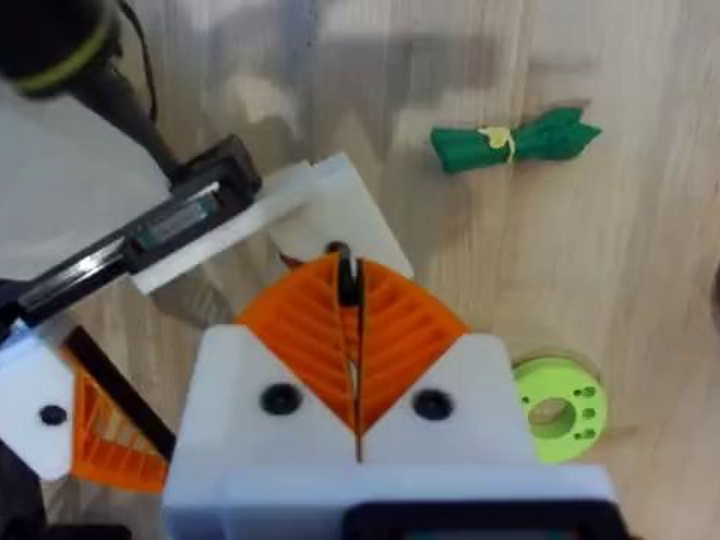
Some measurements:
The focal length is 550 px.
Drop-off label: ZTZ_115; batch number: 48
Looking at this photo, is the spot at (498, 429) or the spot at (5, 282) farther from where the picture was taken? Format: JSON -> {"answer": "spot at (5, 282)"}
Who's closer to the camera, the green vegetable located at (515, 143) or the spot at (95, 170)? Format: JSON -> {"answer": "spot at (95, 170)"}
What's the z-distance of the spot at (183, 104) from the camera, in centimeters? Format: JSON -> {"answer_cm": 35.1}
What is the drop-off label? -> The drop-off label is ZTZ_115.
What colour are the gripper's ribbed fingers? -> The gripper's ribbed fingers are orange.
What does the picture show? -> A white gripper with orange fingers is over a wooden table with a green bundle tied with a yellow band, a lime-green disc with holes, and a second similar gripper at the left.
